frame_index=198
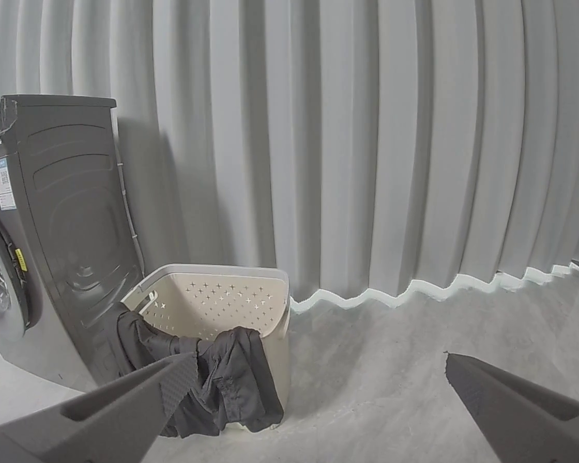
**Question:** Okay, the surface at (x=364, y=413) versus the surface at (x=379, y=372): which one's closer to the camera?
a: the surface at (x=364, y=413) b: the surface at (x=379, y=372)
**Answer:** a

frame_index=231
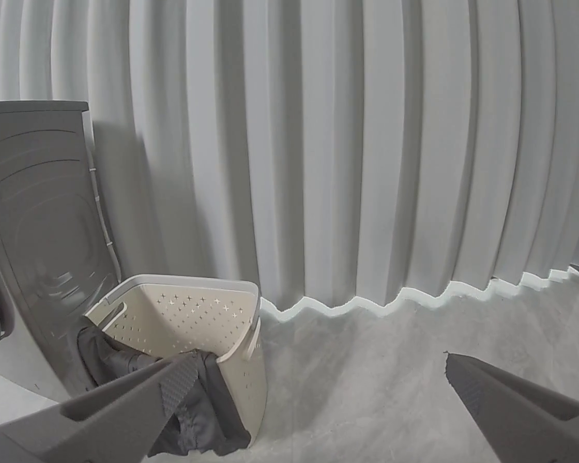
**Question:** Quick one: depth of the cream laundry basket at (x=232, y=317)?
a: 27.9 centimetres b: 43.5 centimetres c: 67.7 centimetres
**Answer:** c

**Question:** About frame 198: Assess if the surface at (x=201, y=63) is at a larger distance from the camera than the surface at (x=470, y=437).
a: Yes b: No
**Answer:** a

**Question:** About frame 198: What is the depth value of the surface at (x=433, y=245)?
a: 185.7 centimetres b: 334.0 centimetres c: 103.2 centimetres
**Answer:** c

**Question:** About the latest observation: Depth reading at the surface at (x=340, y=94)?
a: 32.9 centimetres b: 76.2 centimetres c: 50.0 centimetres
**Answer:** b

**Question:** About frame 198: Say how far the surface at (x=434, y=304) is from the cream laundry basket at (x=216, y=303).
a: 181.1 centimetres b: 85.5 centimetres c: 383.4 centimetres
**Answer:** b

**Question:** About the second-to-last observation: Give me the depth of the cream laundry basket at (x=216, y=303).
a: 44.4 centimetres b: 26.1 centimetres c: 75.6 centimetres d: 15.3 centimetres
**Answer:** c

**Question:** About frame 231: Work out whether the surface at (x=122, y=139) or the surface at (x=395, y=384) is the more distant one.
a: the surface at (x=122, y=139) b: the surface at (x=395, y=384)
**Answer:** a

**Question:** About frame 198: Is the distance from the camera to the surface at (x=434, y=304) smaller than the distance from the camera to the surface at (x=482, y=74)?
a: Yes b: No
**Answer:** b

